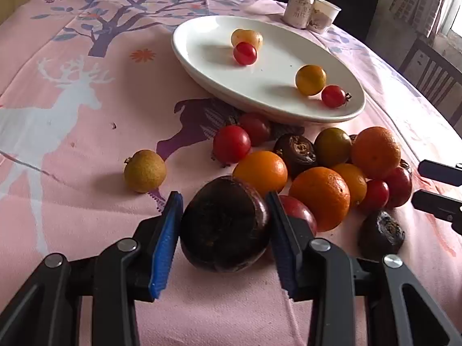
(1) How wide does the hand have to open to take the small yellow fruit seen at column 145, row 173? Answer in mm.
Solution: about 29 millimeters
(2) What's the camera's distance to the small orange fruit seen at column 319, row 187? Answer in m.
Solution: about 0.146 meters
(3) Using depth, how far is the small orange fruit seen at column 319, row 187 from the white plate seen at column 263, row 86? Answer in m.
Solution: about 0.170 meters
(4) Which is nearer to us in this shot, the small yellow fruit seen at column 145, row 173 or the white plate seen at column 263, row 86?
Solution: the small yellow fruit
